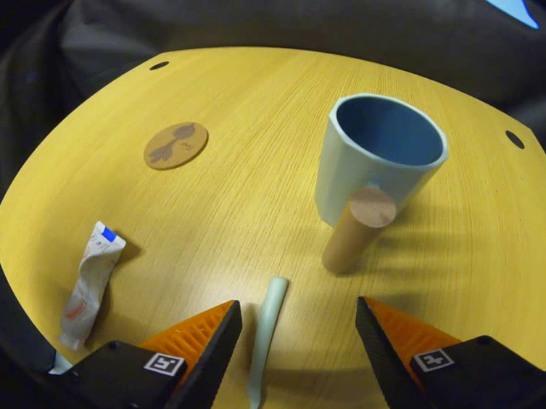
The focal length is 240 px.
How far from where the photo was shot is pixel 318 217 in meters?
0.20

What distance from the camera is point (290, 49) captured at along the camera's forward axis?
1.434 ft

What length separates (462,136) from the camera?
25.1 cm

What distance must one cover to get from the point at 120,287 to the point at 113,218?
0.277 ft

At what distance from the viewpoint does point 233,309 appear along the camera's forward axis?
0.13m

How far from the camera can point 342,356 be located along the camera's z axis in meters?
0.13

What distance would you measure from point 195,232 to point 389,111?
0.633 feet

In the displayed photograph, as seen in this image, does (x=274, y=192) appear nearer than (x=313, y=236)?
No

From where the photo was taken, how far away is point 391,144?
6.47 inches

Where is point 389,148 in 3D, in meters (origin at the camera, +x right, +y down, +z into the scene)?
(0.095, -0.053, 0.169)

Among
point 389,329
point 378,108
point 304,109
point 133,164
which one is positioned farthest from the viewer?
point 304,109

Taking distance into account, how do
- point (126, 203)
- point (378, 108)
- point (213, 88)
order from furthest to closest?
1. point (213, 88)
2. point (126, 203)
3. point (378, 108)

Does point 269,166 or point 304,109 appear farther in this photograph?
point 304,109

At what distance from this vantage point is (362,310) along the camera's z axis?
122 millimetres

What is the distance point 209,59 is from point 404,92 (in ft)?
1.40

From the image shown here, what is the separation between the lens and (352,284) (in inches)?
6.35

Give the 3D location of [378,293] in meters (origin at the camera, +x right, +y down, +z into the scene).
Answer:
(0.081, 0.079, 0.154)

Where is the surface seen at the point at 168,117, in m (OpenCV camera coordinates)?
(-0.158, -0.145, 0.298)

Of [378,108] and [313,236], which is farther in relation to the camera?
[313,236]

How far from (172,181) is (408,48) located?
1.764ft

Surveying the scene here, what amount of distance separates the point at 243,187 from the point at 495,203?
30.2 cm

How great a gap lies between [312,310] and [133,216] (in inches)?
7.69

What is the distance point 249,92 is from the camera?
31.8 cm
